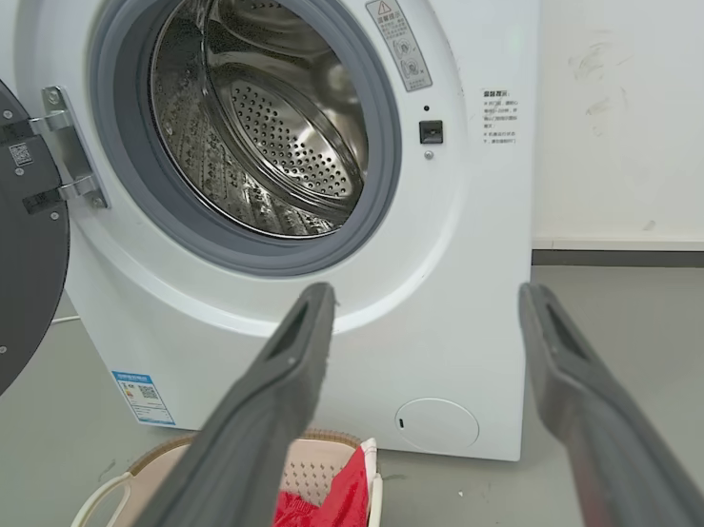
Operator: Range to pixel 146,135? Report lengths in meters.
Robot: Approx. 0.599 m
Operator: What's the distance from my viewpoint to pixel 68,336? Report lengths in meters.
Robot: Approx. 1.165 m
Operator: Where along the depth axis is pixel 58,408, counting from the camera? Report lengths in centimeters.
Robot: Approx. 94.1 cm
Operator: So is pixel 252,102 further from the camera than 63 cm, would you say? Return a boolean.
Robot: True
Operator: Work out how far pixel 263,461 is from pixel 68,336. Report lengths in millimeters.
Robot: Approx. 1271 mm
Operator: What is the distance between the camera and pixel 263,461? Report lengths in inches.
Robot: Approx. 2.9 in
